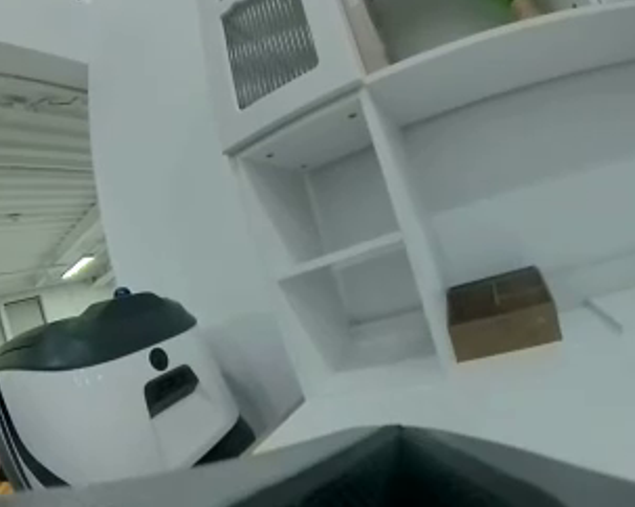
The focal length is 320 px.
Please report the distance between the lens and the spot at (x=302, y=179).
0.786 m

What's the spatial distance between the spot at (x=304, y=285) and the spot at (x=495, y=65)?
0.557 m

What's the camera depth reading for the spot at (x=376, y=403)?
0.468 m

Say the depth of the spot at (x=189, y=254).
1.063 m

